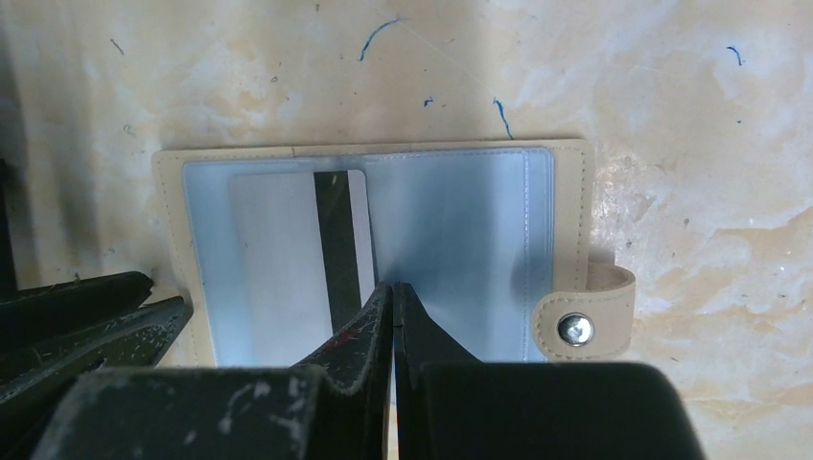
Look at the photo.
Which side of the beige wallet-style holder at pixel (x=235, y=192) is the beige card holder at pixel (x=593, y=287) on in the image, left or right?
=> right
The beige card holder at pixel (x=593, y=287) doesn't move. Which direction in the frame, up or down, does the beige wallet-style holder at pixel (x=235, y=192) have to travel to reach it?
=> down
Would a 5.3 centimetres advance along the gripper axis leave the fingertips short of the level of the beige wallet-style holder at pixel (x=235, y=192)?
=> no
